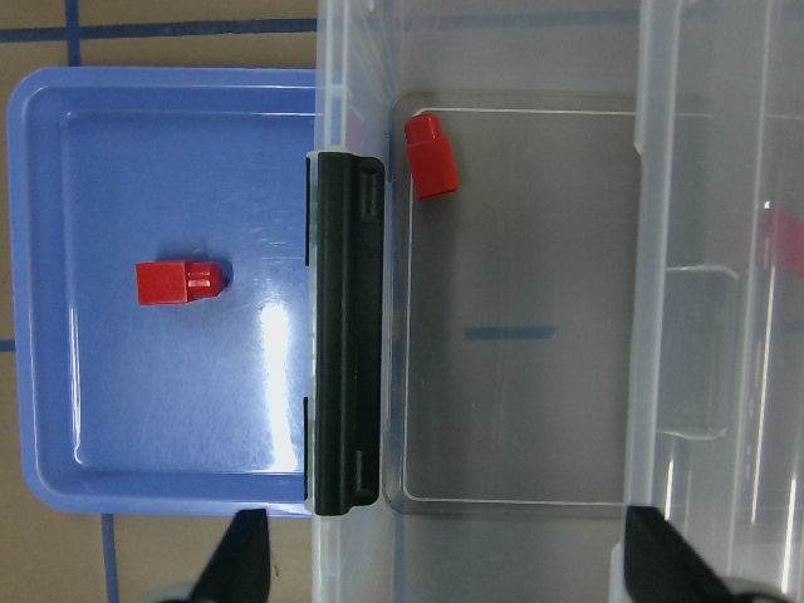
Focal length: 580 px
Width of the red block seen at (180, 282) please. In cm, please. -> Around 3.0 centimetres across.
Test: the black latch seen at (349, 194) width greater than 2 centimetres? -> Yes.
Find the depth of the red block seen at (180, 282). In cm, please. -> Roughly 42.6 centimetres.
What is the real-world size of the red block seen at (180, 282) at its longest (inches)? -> About 2.4 inches, I think.
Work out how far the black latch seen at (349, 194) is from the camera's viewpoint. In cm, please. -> 28.1 centimetres.
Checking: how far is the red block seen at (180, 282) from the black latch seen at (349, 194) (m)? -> Close to 0.204 metres.
